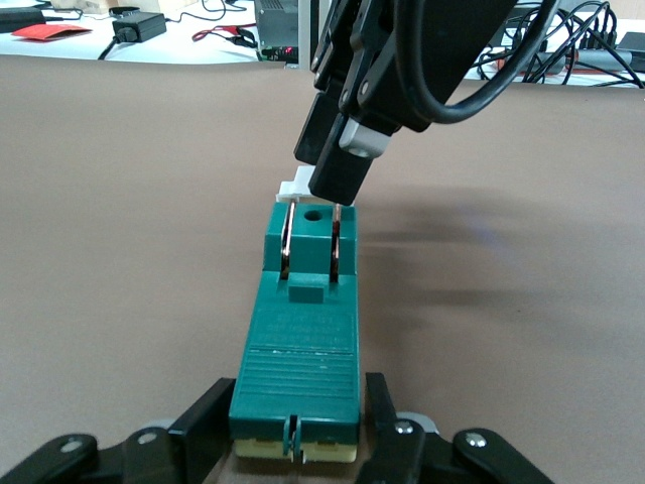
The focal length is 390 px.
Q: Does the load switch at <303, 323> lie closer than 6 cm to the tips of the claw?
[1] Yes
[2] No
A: [1]
